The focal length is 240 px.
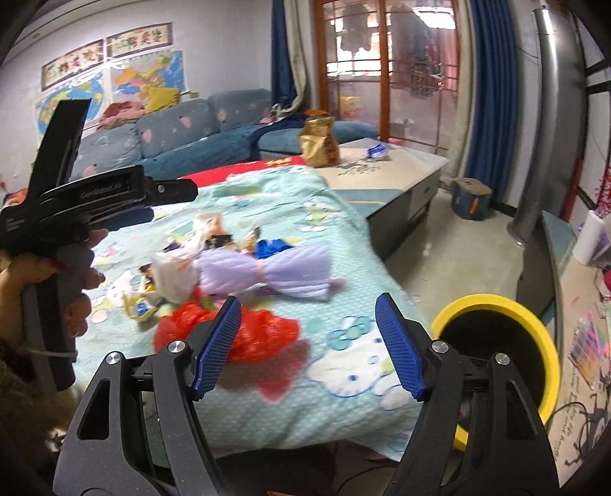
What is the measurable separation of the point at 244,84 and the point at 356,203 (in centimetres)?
304.8

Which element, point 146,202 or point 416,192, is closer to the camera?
point 146,202

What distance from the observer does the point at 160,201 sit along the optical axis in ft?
0.446

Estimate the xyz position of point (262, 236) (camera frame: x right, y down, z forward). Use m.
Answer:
(-0.070, -0.011, 0.386)

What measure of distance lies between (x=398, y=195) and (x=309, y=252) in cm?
71.5

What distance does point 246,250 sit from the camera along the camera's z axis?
0.310 meters

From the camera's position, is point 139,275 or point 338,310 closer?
point 338,310

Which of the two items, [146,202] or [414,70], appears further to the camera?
[414,70]

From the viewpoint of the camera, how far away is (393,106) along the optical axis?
2.039 metres

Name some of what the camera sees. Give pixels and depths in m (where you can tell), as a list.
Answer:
- cartoon bedsheet (344, 363): 0.199 m
- gold bag (319, 141): 1.034 m
- blue sofa (199, 137)

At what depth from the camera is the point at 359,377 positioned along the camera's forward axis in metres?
0.186

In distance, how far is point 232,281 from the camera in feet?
0.803

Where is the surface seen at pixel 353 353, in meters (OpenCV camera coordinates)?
(0.046, 0.107, 0.206)

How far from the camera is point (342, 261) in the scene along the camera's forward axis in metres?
0.314

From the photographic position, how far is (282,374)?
0.193 meters

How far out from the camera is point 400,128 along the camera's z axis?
2127 mm

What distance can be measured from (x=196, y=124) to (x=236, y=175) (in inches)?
87.09

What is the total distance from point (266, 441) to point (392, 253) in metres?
1.177
